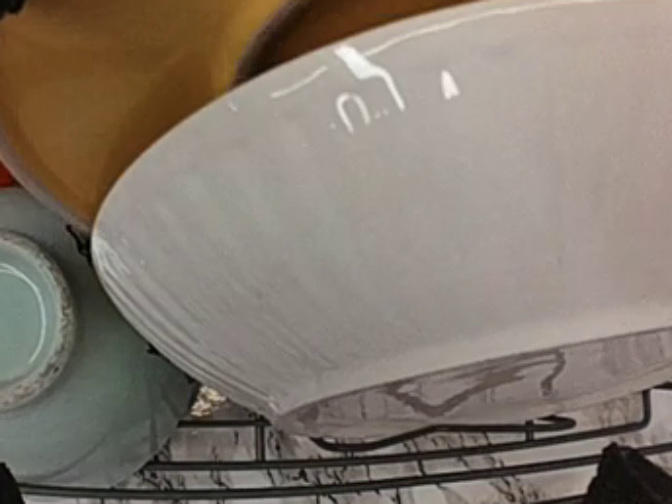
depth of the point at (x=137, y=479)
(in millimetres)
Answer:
247 millimetres
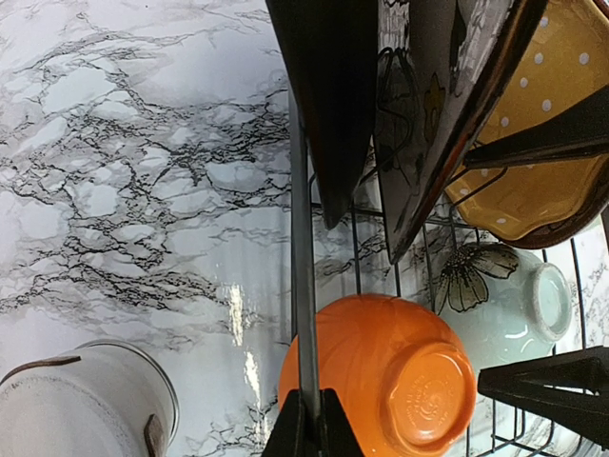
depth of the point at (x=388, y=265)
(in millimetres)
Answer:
226 millimetres
